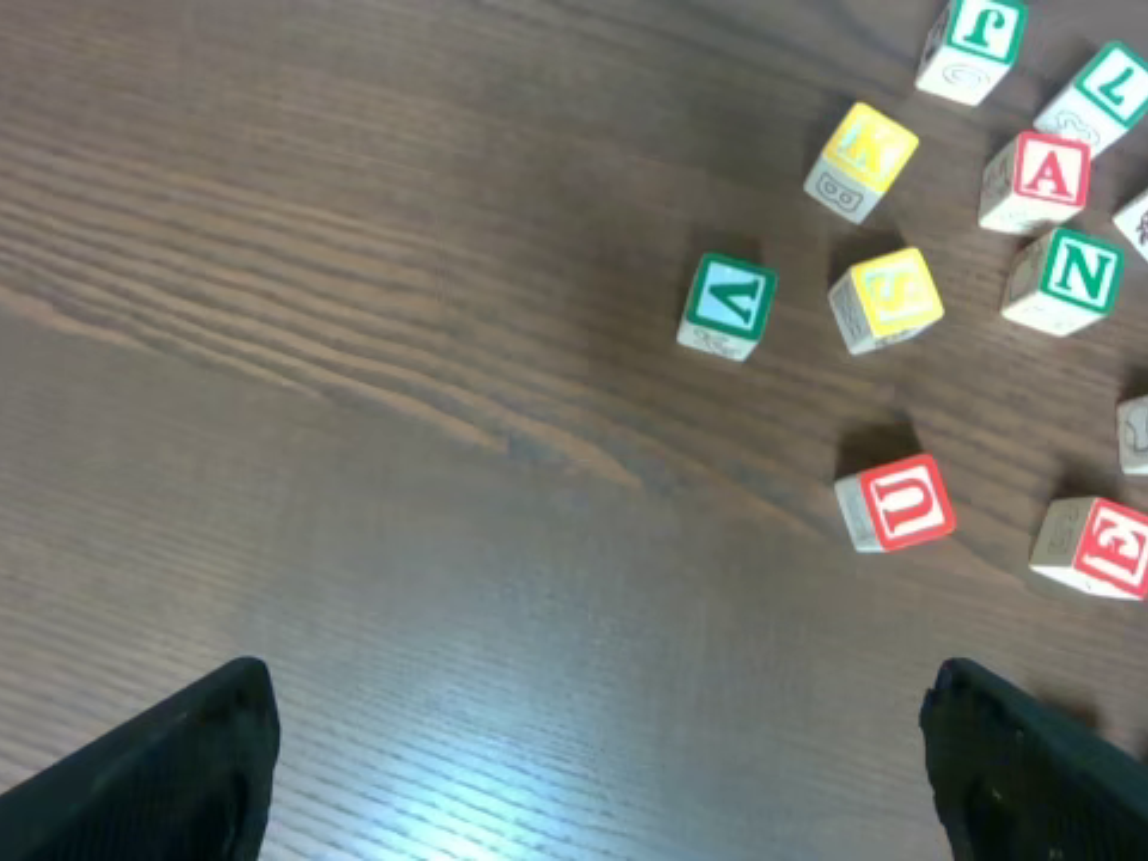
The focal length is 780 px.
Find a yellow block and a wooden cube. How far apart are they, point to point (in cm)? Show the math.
Yellow block: pixel (871, 144), depth ~ 30.9 cm
Wooden cube: pixel (1101, 541), depth ~ 28.6 cm
Gap across the image ~ 17.4 cm
Depth gap = 30.9 - 28.6 = 2.3 cm
Total distance = sqrt(gap across the image**2 + depth gap**2) = sqrt(17.4**2 + 2.3**2) = 17.6 cm
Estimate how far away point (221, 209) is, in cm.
33.7
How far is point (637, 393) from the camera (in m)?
0.325
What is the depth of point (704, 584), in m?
0.313
